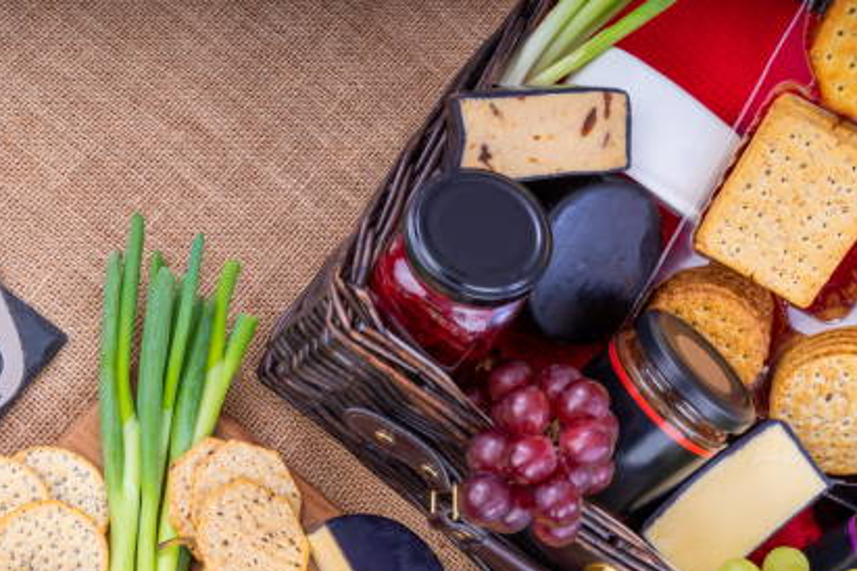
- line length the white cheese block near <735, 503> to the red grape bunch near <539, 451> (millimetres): 145
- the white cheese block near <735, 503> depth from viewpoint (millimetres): 871
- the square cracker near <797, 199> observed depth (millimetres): 901
